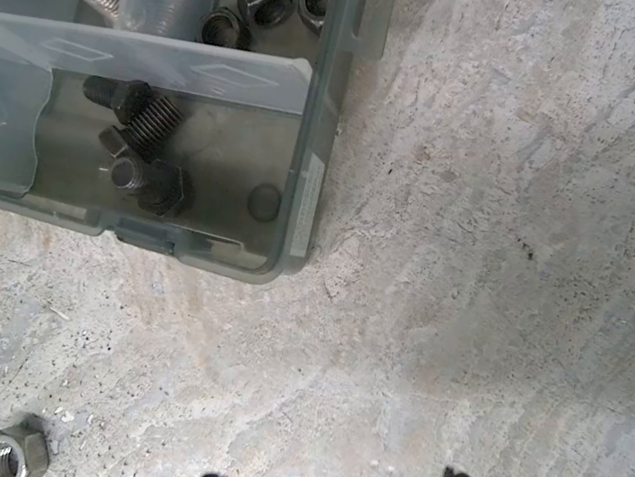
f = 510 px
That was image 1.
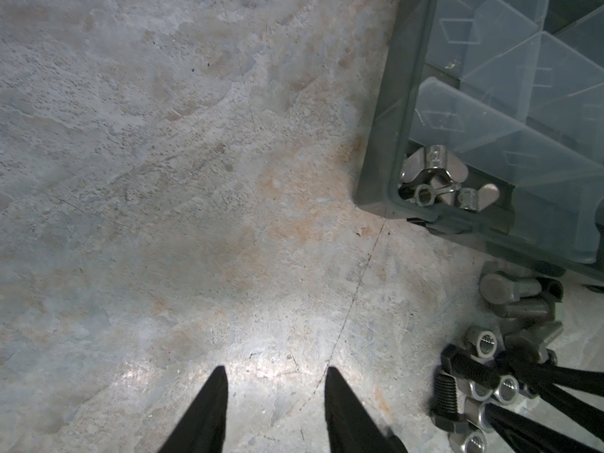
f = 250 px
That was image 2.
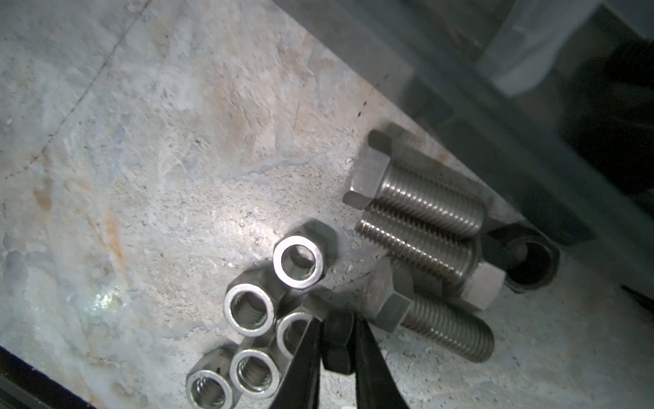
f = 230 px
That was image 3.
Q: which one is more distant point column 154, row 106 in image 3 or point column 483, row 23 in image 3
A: point column 154, row 106 in image 3
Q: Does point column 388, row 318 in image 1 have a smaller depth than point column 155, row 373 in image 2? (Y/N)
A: N
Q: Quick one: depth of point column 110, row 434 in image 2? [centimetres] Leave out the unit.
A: 13.9
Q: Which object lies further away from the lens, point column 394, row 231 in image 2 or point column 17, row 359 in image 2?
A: point column 394, row 231 in image 2
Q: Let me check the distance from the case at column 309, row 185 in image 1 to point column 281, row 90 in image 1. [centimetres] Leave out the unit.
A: 3.7
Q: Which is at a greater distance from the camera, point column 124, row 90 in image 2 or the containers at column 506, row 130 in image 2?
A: containers at column 506, row 130 in image 2
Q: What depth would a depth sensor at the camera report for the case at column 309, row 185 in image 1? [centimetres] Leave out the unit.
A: 18.0
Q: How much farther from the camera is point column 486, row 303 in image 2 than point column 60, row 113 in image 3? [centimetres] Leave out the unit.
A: 12.6
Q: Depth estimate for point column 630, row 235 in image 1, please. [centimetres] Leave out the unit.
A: 18.6
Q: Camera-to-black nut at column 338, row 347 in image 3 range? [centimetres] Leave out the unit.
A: 8.6
